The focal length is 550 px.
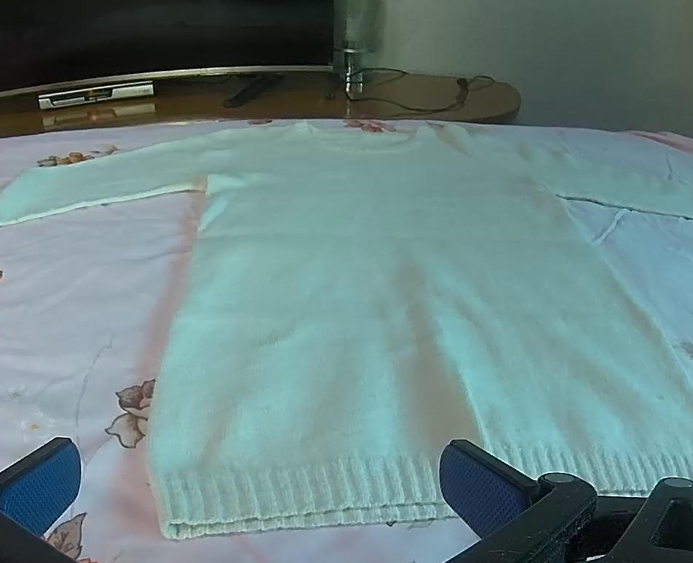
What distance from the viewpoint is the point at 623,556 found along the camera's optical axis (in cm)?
6.7

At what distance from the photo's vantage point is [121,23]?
993mm

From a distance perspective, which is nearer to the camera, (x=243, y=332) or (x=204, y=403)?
(x=204, y=403)

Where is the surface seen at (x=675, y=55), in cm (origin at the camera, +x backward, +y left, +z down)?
(-140.0, -106.2, -71.3)

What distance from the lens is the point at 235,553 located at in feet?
0.73

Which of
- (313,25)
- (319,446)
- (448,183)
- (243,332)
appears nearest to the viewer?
(319,446)

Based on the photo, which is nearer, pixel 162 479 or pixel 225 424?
pixel 162 479

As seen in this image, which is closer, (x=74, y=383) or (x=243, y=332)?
(x=74, y=383)

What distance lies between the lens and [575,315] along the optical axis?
399 millimetres

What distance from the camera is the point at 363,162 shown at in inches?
24.12

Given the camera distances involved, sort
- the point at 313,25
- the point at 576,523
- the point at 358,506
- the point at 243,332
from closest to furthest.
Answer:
1. the point at 576,523
2. the point at 358,506
3. the point at 243,332
4. the point at 313,25

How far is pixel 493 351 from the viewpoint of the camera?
358 millimetres

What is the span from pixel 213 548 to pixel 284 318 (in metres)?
0.17

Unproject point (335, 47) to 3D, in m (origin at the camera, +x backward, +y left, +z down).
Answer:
(-1.224, 0.011, -0.554)

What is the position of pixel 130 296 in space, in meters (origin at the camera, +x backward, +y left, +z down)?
(-0.378, 0.157, 0.010)

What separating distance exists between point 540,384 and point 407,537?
0.14 meters

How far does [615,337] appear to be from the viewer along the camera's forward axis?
0.38 m

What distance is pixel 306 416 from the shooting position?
29.8 cm

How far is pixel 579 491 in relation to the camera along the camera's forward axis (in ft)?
0.31

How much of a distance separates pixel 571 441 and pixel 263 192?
363mm

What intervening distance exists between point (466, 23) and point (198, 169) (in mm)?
1060

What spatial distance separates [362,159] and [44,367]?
422 millimetres

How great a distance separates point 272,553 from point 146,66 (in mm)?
1089
